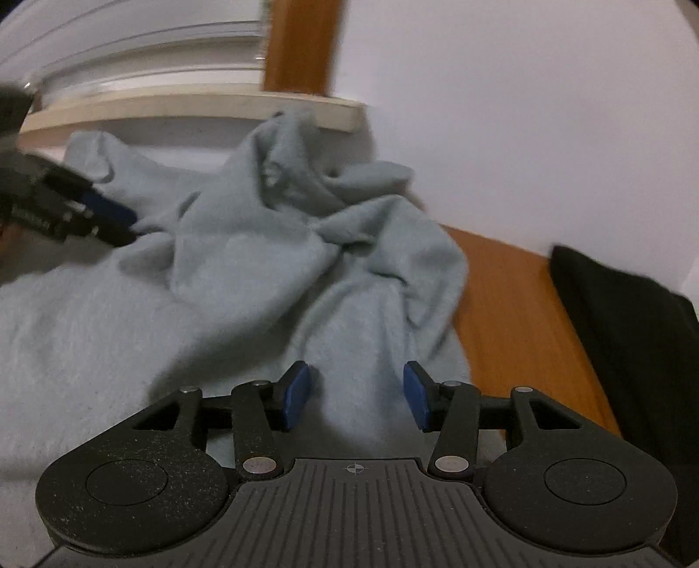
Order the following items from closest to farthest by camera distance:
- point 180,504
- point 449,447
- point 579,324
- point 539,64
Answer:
point 180,504 < point 449,447 < point 539,64 < point 579,324

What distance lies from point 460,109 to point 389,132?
0.085 m

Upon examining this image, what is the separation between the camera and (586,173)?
1.005ft

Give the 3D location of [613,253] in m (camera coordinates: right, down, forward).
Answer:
(0.374, -0.070, 0.360)

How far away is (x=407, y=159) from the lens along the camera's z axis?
1.135 feet

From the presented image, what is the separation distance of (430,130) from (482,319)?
213mm

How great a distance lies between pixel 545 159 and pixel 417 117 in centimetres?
16.0

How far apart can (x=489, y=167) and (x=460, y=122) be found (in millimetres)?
64

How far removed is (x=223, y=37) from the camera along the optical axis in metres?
0.321

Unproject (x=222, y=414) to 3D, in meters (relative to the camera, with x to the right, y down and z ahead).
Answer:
(-0.037, 0.031, 0.081)

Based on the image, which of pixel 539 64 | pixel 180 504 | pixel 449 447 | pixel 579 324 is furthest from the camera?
pixel 579 324

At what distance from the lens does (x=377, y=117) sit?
1.053 ft

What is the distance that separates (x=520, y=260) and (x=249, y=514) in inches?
17.21

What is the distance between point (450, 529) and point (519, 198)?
1.286 feet

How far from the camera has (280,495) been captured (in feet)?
0.166

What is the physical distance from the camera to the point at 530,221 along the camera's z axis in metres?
0.364

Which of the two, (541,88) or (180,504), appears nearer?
(180,504)

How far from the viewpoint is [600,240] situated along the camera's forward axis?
1.162 feet

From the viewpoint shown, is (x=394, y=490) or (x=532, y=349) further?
(x=532, y=349)

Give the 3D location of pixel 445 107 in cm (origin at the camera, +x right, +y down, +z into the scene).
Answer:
(9.7, -21.1, 30.0)

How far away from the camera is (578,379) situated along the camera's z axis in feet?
0.848

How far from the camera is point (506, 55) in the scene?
0.805ft

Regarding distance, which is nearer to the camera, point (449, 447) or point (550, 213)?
point (449, 447)
